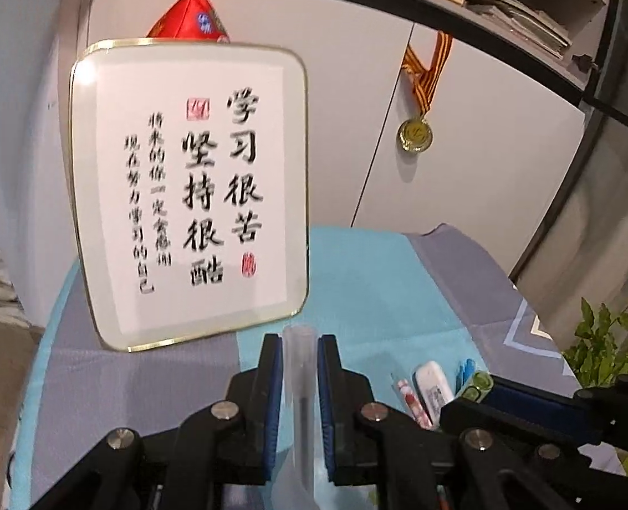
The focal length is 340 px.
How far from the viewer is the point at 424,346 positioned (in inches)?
12.76

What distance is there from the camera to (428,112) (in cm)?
55.1

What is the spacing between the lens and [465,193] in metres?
0.68

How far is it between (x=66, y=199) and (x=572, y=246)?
3.888ft

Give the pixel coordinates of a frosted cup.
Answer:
[314,502]

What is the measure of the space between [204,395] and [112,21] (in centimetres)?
53.3

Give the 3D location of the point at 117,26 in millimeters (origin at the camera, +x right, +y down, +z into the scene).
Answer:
(-296, -352, 368)

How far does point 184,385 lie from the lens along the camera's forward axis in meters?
0.23

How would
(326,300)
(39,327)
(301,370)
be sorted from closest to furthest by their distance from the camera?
(301,370), (326,300), (39,327)

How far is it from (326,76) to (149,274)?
1.372 ft

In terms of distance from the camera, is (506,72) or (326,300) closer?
(326,300)

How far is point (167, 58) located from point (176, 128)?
56 mm

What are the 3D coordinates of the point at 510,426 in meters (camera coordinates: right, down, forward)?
(0.063, 0.054, 0.085)

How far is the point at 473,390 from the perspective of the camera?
11.3 cm

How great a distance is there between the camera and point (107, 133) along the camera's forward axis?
7.75 inches

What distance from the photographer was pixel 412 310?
36.4 cm

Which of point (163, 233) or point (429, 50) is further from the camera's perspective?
point (429, 50)

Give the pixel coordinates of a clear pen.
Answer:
(301, 386)

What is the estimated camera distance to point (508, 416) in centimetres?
9.0
